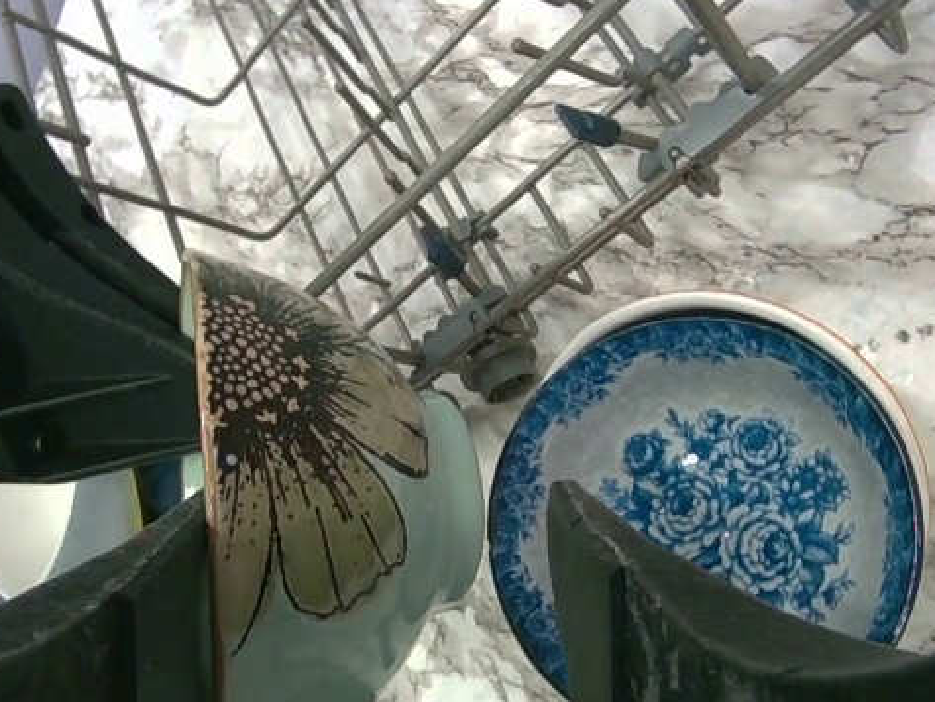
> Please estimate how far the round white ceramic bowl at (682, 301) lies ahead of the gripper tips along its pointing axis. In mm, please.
81 mm.
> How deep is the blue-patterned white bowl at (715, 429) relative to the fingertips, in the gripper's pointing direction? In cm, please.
7.3 cm.
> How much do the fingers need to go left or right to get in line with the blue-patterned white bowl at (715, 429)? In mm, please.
Right by 100 mm.
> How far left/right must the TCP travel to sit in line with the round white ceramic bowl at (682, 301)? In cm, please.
Right by 7.8 cm.
